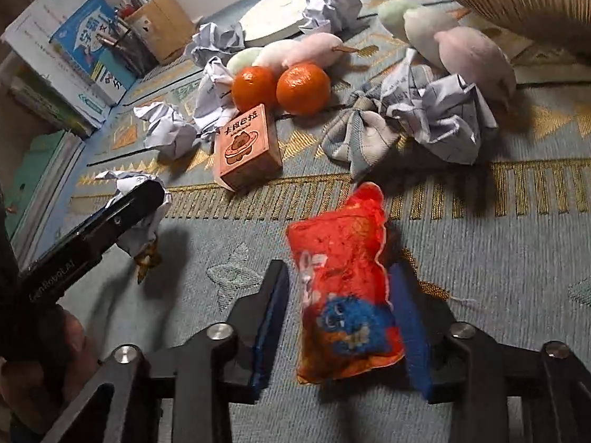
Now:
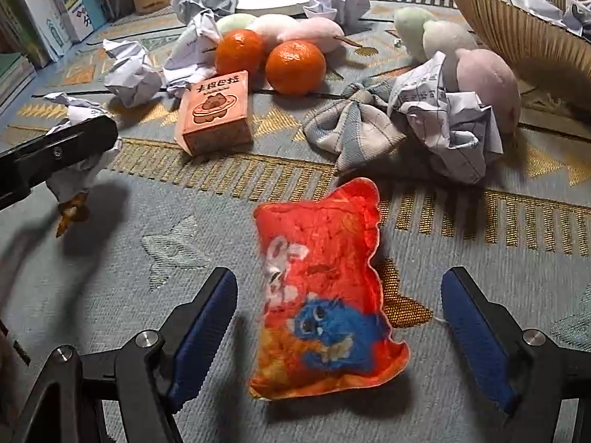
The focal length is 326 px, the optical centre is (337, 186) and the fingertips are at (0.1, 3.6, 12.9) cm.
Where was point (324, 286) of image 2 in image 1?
[341, 286]
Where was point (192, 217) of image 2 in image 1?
[243, 244]
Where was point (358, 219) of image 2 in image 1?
[368, 221]
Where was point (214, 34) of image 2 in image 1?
[227, 78]
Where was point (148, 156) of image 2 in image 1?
[199, 199]
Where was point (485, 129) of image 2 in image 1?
[475, 107]
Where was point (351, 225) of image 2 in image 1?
[362, 228]
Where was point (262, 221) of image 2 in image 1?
[291, 240]
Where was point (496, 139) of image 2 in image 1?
[487, 114]
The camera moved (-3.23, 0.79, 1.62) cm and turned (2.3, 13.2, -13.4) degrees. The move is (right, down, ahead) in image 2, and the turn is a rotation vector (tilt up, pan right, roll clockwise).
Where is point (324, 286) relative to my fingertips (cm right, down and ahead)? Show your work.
Same point in image 1: (341, 286)
Lens distortion: small
Corrected for the turn = (341, 286) rotated by (-2.3, -13.2, 13.4) degrees = (239, 293)
Disparity in x = 239 − 324 = -85 px
Pixels from centre = 239 − 337 = -98 px
Depth = (focal length × move right − pixels from centre × move ahead) ÷ disparity = (326 × (-3.23) − (-98) × 1.62) ÷ (-85) = (-1052.98 − (-158.76)) ÷ (-85) = -894.22 ÷ (-85) = 10.5 cm
Right of the camera ≈ -0.4 cm
Down from the camera ≈ 3.4 cm
From the fingertips = (right, down, depth) − fingertips = (-0.4, 3.4, 10.5) − (0.1, 3.6, 12.9) = (-0.5, -0.2, -2.4) cm
Is that point where the fingertips would close? yes
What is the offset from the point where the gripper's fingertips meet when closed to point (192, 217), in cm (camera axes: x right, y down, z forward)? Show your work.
Same point in image 1: (243, 244)
Lens distortion: too large to triangulate
Depth ≈ 15.7 cm
Right of the camera ≈ -7.5 cm
Down from the camera ≈ 1.6 cm
From the fingertips = (right, down, depth) − fingertips = (-7.5, 1.6, 15.7) − (0.1, 3.6, 12.9) = (-7.6, -2.0, 2.8) cm
Is that point where the fingertips would close? no
